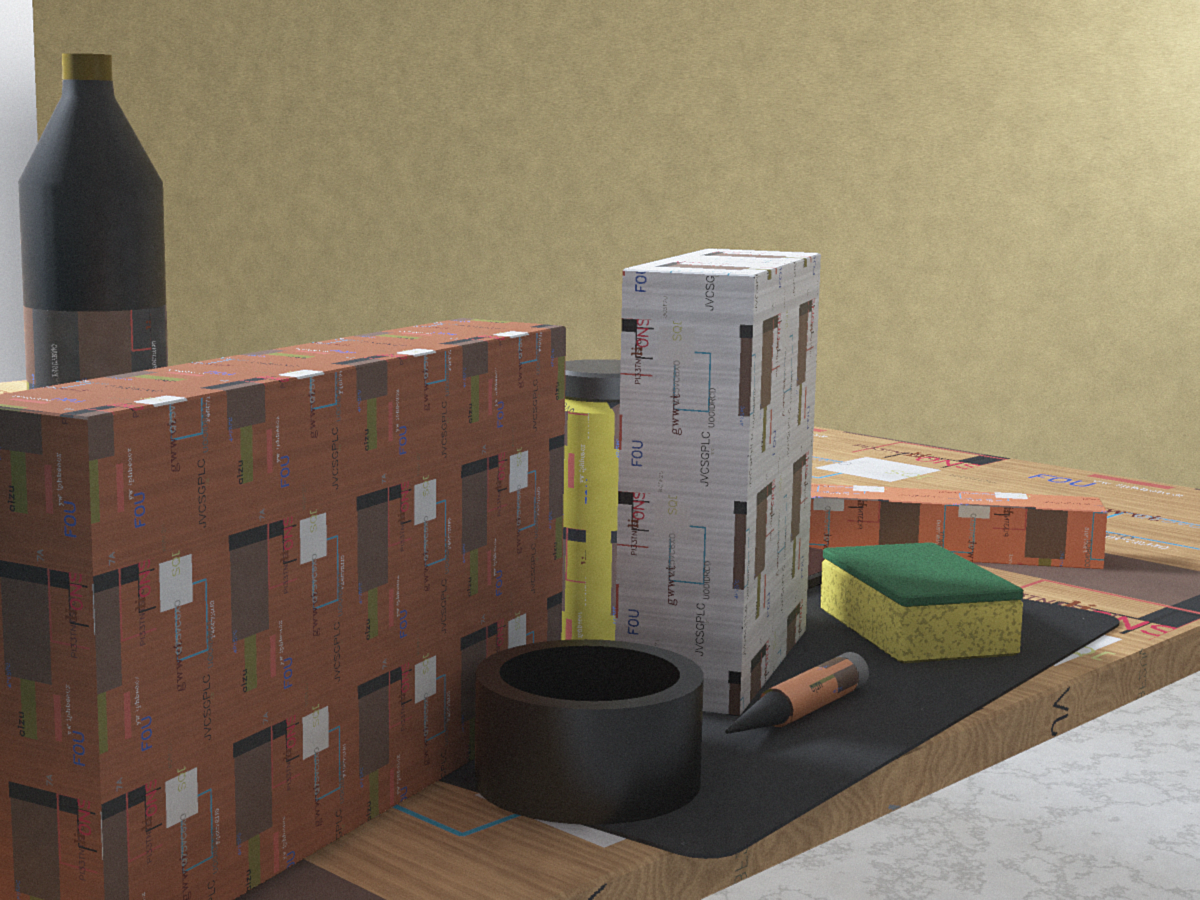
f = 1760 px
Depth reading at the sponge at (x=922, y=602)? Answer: Around 0.914 meters
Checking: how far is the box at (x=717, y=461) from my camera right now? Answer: Around 0.814 meters
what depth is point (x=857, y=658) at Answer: Around 0.869 meters
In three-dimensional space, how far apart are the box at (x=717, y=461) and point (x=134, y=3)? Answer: Around 5.456 meters
